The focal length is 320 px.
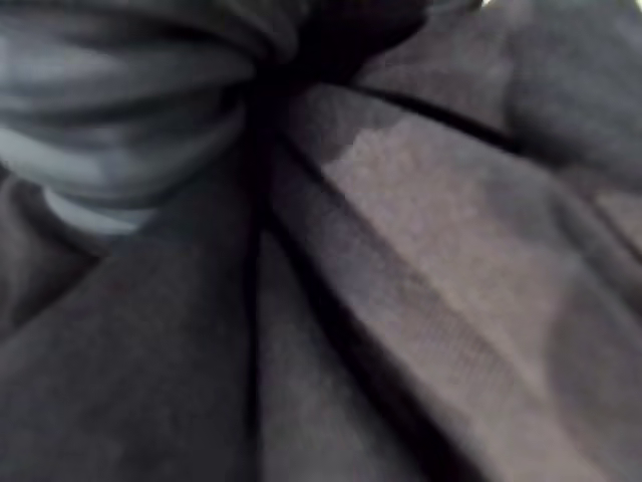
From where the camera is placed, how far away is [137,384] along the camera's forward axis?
4.1 centimetres

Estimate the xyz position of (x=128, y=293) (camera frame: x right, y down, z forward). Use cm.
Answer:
(-2.6, 0.6, 4.8)

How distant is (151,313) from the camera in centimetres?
4.7

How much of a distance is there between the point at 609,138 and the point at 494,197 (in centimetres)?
4.9

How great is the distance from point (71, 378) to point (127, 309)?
0.011 m

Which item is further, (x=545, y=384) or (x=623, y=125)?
(x=623, y=125)

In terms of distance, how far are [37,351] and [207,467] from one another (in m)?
0.026

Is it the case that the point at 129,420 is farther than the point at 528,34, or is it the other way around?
the point at 528,34

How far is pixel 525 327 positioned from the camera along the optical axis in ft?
0.143

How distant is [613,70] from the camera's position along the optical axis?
0.195 ft

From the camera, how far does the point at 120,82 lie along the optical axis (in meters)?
0.044

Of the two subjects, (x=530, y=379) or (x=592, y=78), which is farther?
(x=592, y=78)

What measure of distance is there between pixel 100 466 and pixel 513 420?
0.058 meters

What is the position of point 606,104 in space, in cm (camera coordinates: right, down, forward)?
(6.5, -3.3, 6.7)

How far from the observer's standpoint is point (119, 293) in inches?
1.88

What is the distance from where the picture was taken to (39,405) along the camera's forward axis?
0.036 metres

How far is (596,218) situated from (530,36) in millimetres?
38

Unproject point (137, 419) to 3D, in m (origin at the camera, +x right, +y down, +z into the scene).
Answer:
(-0.020, 0.020, 0.038)

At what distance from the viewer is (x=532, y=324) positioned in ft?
0.142

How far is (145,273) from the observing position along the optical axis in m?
0.051
